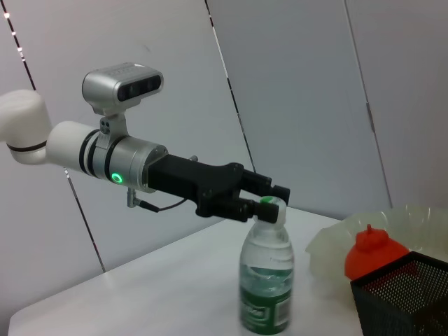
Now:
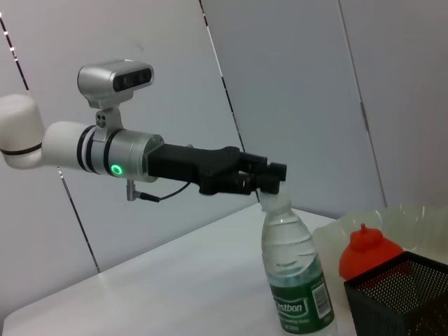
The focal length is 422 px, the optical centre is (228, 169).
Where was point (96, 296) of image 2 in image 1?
[101, 295]
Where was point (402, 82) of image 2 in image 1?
[409, 82]
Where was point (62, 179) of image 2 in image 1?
[68, 178]
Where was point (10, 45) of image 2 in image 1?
[18, 46]
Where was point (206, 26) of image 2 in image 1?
[212, 26]
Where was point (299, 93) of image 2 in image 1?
[305, 94]
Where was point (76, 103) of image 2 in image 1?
[82, 103]
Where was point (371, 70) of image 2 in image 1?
[377, 71]
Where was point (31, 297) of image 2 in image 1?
[37, 296]
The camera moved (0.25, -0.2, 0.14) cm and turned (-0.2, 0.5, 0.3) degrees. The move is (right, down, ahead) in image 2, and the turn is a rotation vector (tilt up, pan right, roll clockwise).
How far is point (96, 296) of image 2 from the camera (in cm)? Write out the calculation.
In image 1: (101, 295)
Lens distortion: small
With the camera's turn undone = (101, 295) rotated by (0.2, -0.5, -0.3) degrees = (98, 294)
Shift in x = 98 - 96 = 2 px, too small to triangulate
Depth by eye ≈ 79.0 cm
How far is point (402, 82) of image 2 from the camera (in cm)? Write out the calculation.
In image 1: (409, 82)
Lens distortion: small
With the camera's turn undone = (409, 82) rotated by (0.2, -0.5, -0.3) degrees = (404, 80)
Shift in x = 404 - 402 = 2 px, too small to triangulate
Depth by eye ≈ 57.9 cm
